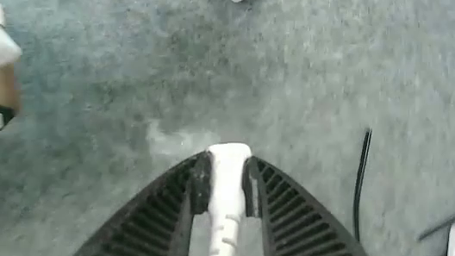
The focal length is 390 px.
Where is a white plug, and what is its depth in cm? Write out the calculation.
Pixel: (226, 206)
Endpoints: (208, 208), (244, 208)
Size in pixels = 244 - 208 = 36 px
Actual size ~ 1.1 cm
Depth = focal length * actual size / size in pixels = 390 * 1.1 / 36 = 11.9 cm
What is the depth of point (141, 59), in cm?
27.0
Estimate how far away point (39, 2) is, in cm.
25.3
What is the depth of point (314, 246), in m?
0.09
